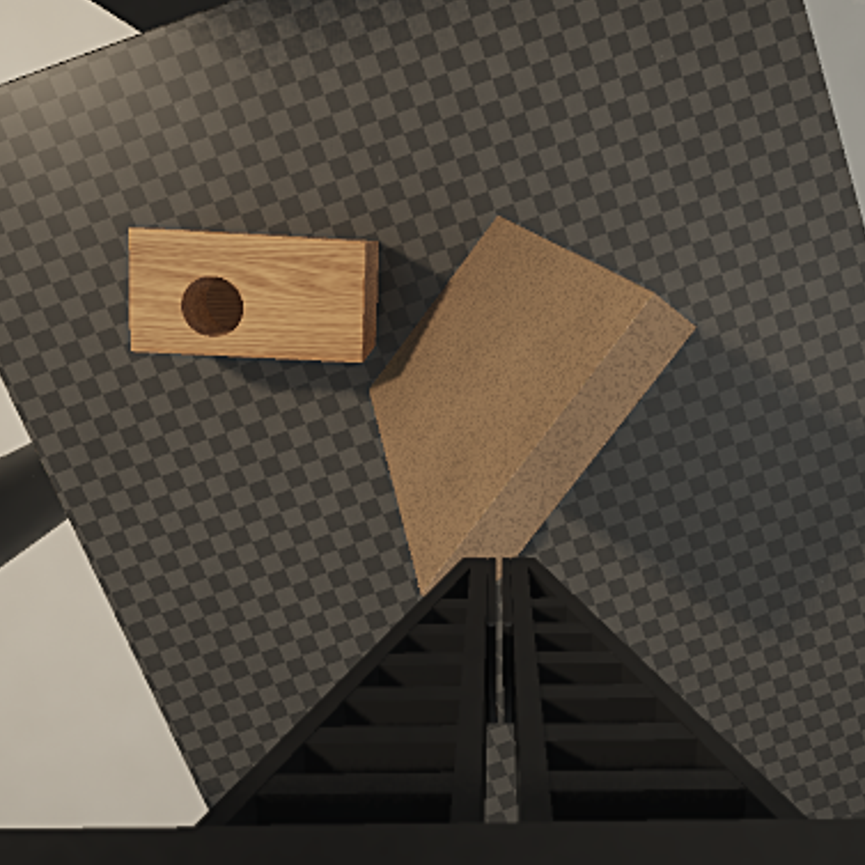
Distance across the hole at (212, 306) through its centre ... 3.6 cm
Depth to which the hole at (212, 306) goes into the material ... 4.5 cm
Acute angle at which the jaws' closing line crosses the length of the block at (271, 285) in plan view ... 4°
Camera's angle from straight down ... 15°
